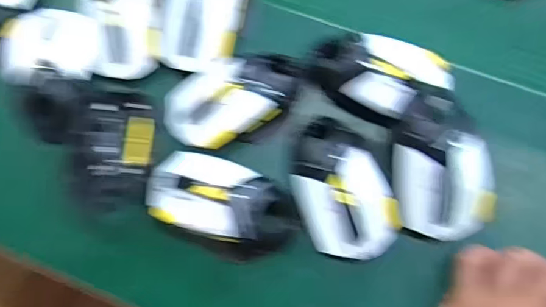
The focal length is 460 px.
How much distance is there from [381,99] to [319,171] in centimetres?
8.3

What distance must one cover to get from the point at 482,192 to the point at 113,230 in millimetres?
300

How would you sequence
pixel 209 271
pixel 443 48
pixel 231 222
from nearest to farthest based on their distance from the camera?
pixel 231 222
pixel 209 271
pixel 443 48

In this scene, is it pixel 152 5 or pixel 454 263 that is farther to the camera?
pixel 152 5

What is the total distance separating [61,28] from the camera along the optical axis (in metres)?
0.42

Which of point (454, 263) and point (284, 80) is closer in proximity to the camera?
point (454, 263)

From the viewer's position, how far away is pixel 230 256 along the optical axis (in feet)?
1.30

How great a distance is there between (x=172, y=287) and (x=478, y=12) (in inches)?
15.93

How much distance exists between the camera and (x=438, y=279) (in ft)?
1.20

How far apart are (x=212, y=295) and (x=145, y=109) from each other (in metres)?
0.17

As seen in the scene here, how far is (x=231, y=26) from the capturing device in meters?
0.40

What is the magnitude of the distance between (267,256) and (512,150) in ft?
0.79

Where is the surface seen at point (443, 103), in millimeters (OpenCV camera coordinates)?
(140, -41, 376)

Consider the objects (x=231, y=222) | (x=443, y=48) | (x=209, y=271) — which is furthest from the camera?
(x=443, y=48)

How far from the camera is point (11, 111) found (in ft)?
1.39

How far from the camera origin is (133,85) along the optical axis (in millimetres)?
414

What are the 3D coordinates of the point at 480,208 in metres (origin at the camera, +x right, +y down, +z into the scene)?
(0.161, 0.042, 0.356)

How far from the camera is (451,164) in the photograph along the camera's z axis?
1.150 feet

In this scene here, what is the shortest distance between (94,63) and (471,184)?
0.34 meters

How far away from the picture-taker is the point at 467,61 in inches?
19.23

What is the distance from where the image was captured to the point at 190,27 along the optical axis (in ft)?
1.33

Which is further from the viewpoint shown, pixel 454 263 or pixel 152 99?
pixel 152 99

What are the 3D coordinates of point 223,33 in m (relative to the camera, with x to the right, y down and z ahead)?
(-0.043, -0.104, 0.398)
